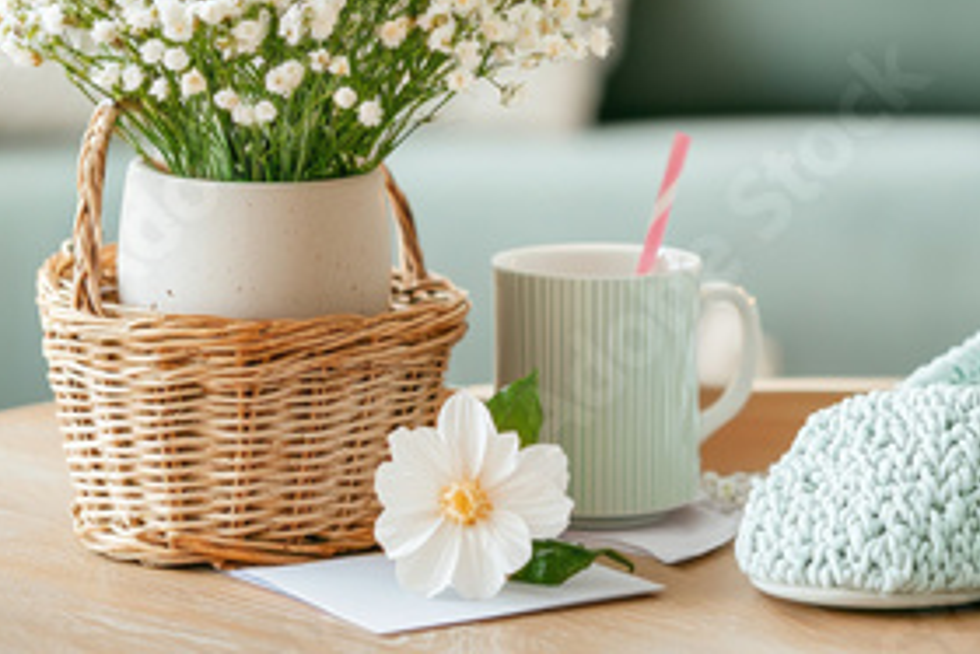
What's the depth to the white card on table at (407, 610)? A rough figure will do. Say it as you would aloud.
One hundred ten centimetres.
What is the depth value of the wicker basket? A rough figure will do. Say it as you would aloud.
One hundred fourteen centimetres.
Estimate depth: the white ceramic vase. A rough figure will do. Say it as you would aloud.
One hundred fifteen centimetres.
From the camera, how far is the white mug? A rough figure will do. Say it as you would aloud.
One hundred twenty-one centimetres.
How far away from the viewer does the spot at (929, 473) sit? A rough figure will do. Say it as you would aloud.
One hundred ten centimetres.
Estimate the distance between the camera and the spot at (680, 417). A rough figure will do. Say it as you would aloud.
One hundred twenty-three centimetres.
